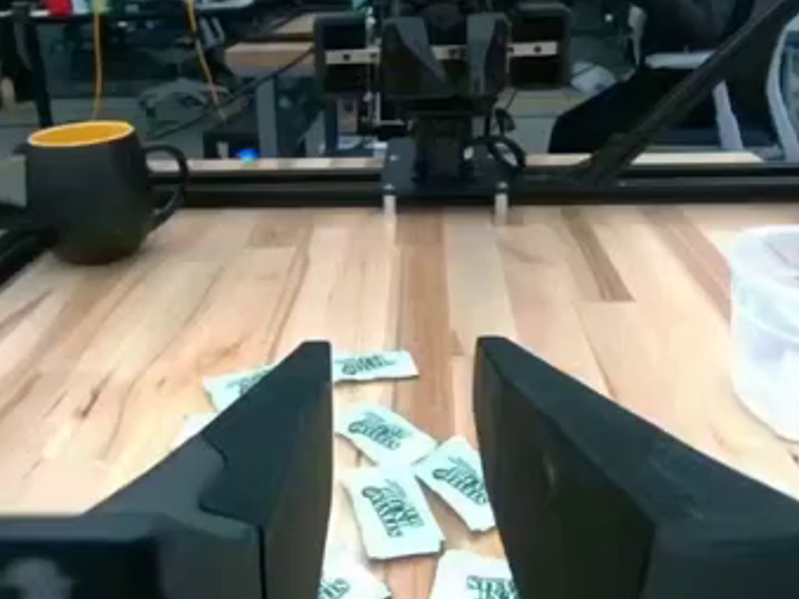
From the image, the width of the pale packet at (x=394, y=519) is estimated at 3.3 cm.
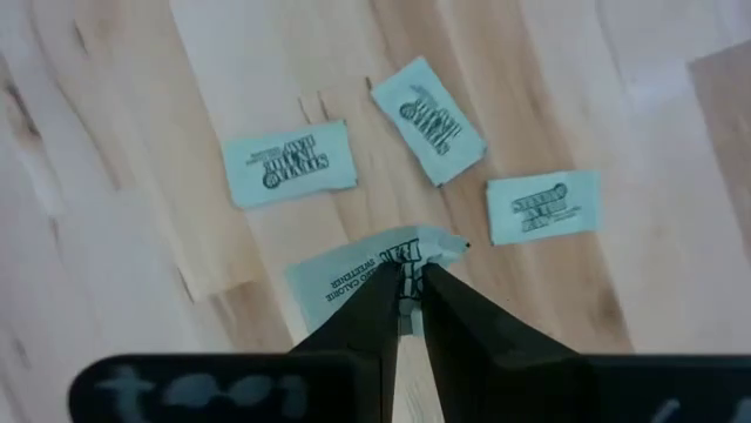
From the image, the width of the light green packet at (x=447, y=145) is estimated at 3.4 cm.
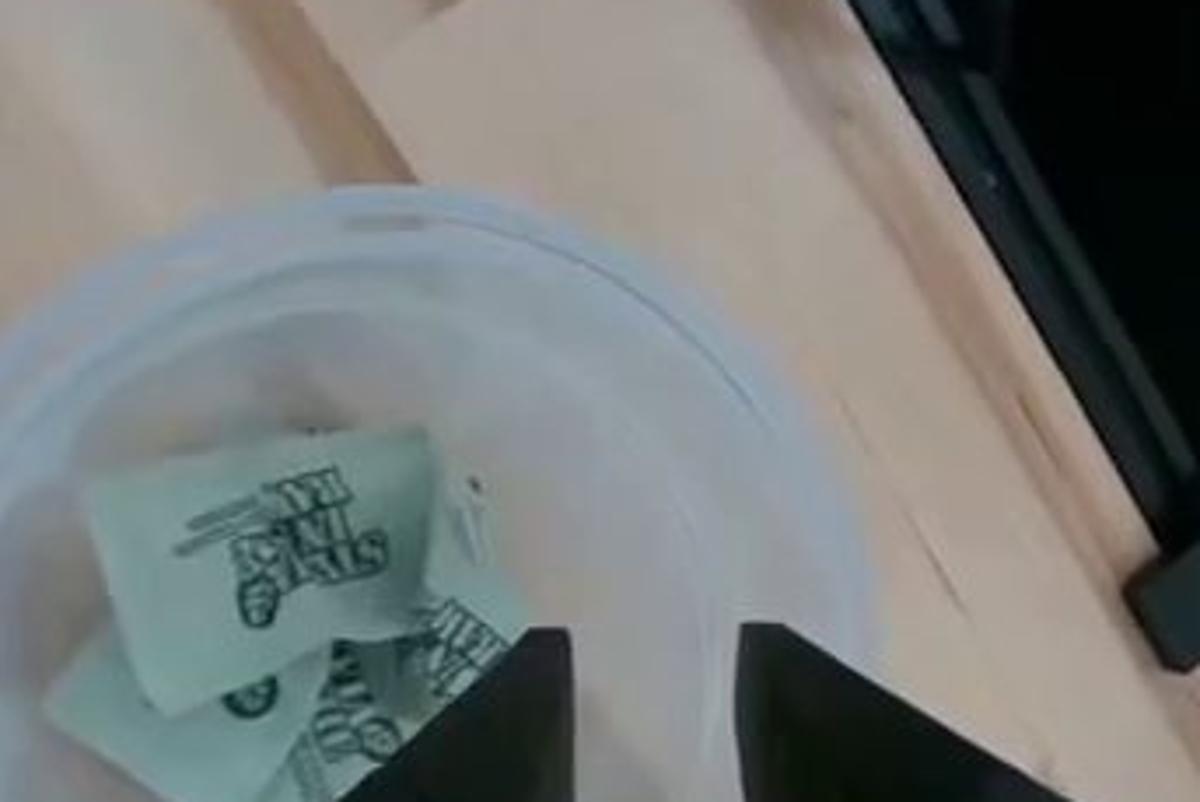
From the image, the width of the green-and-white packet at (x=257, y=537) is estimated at 3.1 cm.
